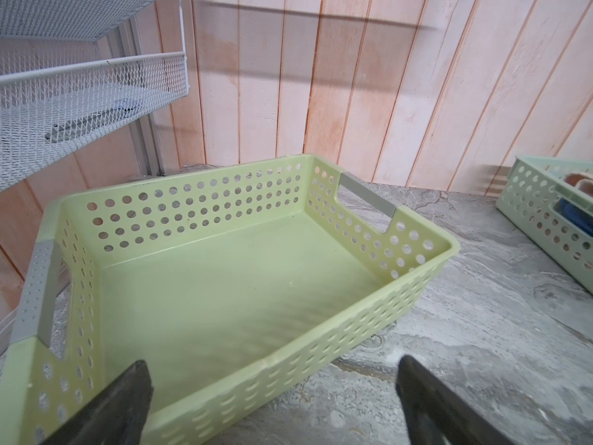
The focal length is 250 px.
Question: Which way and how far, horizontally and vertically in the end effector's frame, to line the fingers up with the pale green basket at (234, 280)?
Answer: 3.8 cm left, 7.6 cm down

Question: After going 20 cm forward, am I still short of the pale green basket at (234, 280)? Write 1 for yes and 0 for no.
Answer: 0

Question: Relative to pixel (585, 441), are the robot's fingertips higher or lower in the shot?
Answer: higher

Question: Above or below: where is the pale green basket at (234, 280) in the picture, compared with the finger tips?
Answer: above

